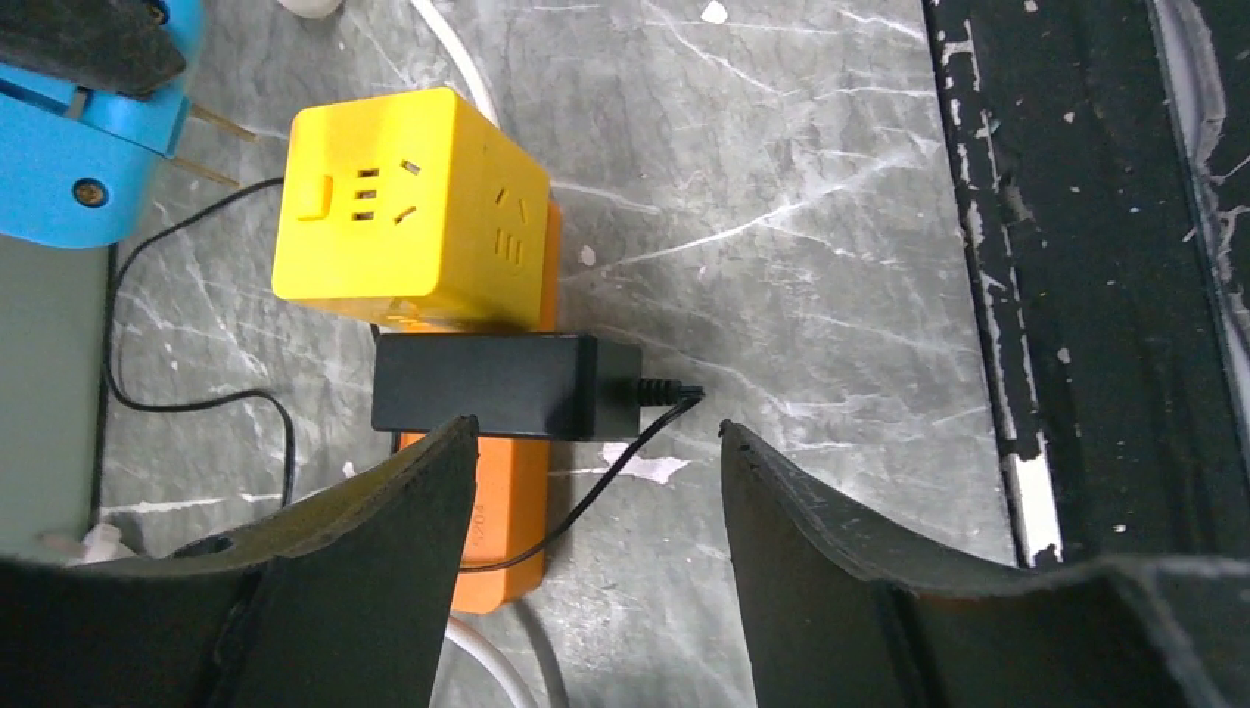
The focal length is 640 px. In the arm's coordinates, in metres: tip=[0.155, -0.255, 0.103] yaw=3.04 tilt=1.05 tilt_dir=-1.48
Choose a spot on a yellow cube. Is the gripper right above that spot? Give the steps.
Yellow cube: pixel (414, 195)
Spot straight below the gripper: (688, 437)
Offset right in the image ≈ -0.054 m
Offset up in the image ≈ 0.064 m
Image right, in the arm's axes = (cos(yaw), sin(yaw)) = (cos(3.04), sin(3.04)) = (-0.995, 0.101)
Image up, in the arm's axes = (-sin(yaw), cos(yaw)) = (-0.101, -0.995)
Move = offset right · image right + offset up · image up = -0.054 · (-0.995, 0.101) + 0.064 · (-0.101, -0.995) = (0.047, -0.069) m
New position = tip + move = (0.155, -0.255) + (0.047, -0.069) = (0.202, -0.324) m
Length of the move = √(0.047² + (-0.069)²) = 0.083 m
Lined up (within 0.02 m)? 0.083 ≥ 0.02, so no
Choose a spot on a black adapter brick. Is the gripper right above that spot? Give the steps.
Black adapter brick: pixel (544, 384)
Spot straight below the gripper: (688, 437)
Offset right in the image ≈ -0.023 m
Offset up in the image ≈ 0.014 m
Image right, in the arm's axes = (cos(yaw), sin(yaw)) = (cos(3.04), sin(3.04)) = (-0.995, 0.101)
Image up, in the arm's axes = (-sin(yaw), cos(yaw)) = (-0.101, -0.995)
Move = offset right · image right + offset up · image up = -0.023 · (-0.995, 0.101) + 0.014 · (-0.101, -0.995) = (0.021, -0.016) m
New position = tip + move = (0.155, -0.255) + (0.021, -0.016) = (0.176, -0.271) m
Length of the move = √(0.021² + (-0.016)²) = 0.026 m
Lined up (within 0.02 m)? 0.026 ≥ 0.02, so no
